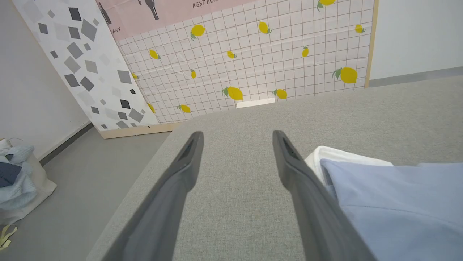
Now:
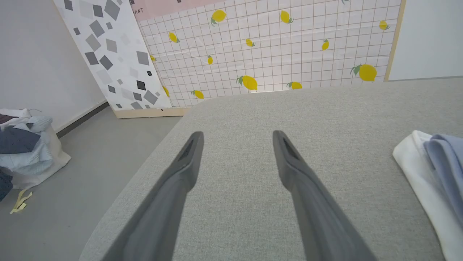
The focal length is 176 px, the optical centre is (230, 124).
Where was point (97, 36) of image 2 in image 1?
[75, 58]
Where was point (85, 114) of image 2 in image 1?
[69, 137]
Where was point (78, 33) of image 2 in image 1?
[55, 56]
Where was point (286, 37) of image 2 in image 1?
[266, 47]
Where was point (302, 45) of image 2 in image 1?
[283, 53]
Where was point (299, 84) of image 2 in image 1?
[284, 91]
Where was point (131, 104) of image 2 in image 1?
[117, 124]
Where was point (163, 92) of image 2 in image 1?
[148, 109]
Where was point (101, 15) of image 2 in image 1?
[78, 37]
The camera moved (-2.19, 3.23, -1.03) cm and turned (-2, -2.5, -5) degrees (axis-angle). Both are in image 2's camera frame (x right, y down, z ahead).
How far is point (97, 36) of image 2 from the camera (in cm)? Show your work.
Match in image 1: (75, 58)
Lens distortion: too large to triangulate
Estimated depth ≈ 103.2 cm
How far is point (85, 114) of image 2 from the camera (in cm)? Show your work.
Match in image 1: (69, 137)
Lens distortion: too large to triangulate
Estimated depth ≈ 156.7 cm
